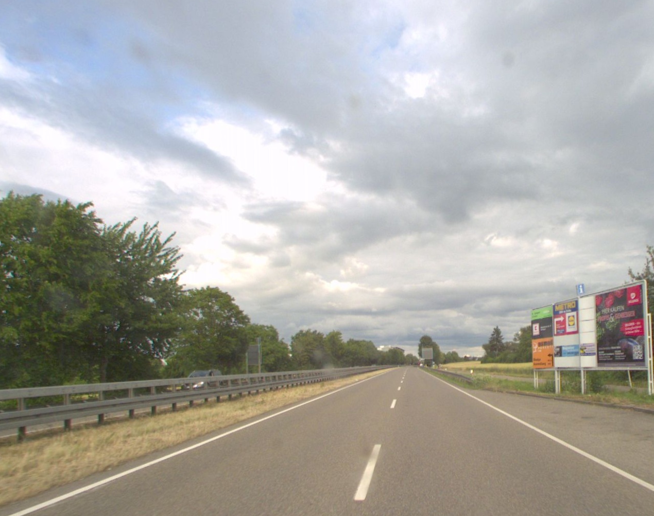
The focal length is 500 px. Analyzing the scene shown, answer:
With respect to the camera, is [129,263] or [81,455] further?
[129,263]

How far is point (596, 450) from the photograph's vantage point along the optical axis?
745 centimetres

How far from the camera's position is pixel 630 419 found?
435 inches

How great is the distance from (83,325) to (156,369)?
834 centimetres

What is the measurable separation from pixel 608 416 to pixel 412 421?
5278mm

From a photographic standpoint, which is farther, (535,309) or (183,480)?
(535,309)

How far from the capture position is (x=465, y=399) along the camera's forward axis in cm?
1939

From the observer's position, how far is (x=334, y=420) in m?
13.3

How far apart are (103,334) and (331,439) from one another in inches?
1026

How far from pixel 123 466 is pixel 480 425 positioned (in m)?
7.70

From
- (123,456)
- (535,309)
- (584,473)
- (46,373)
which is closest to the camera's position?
(584,473)

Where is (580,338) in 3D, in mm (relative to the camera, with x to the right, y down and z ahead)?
(10029, 2979, 18196)

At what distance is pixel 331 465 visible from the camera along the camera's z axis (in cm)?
731

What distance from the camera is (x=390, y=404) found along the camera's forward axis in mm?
18468

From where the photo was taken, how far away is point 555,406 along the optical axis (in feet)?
49.1

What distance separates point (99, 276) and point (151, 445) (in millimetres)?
22115

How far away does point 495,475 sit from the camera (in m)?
6.06

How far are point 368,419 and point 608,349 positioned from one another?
964cm

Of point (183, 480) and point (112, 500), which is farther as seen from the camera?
point (183, 480)

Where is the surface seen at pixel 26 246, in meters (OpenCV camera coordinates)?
(-13.81, -0.20, 26.87)

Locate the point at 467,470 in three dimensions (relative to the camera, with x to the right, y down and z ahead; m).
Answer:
(2.00, 2.95, 6.50)

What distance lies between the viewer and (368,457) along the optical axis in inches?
312

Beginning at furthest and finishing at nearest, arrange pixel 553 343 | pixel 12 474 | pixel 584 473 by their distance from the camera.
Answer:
pixel 553 343, pixel 12 474, pixel 584 473
